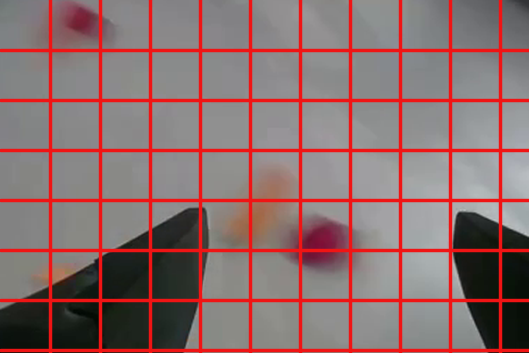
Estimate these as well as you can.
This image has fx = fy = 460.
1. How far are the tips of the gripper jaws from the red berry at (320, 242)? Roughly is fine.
15 cm
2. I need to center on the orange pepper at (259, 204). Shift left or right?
Left
